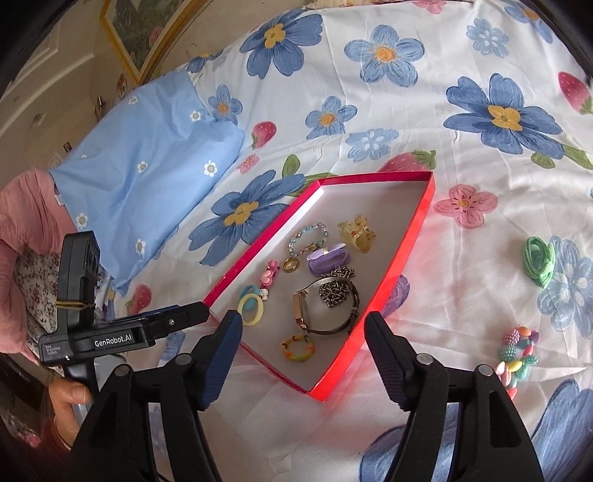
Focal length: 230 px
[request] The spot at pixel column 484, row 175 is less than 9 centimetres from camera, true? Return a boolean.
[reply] false
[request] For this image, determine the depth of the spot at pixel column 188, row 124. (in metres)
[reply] about 0.694 metres
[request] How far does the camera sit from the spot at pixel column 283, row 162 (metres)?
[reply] about 0.529 metres
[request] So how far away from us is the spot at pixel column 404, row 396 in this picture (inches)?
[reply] about 2.4 inches
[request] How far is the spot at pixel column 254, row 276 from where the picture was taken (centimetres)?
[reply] about 31.6 centimetres
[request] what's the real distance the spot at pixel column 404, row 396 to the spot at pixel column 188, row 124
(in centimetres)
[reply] about 96.0 centimetres
